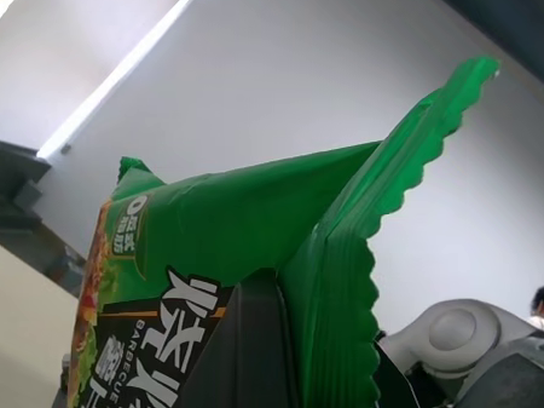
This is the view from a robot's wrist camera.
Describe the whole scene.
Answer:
A shiny green snack packet with Chinese characters and the word "barbecue" on it is seen up close next to a dark gripper finger. Behind it is a plain pale surface with a bright strip of light at the upper left. Part of a grey and white machine, which looks like a robot arm, is visible at the lower right.
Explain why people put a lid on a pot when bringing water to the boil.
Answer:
A lid traps heat and steam, so the water boils faster and uses less energy.
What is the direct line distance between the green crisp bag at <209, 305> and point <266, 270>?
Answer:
Approx. 2.2 cm
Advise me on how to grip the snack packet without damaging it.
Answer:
Hold it gently with light, even pressure, since squeezing hard could burst the packet or crush what's inside.
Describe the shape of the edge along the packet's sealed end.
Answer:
The sealed end has a wavy, scalloped edge.
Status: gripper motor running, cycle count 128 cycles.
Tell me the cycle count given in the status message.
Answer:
The cycle count is 128 cycles.
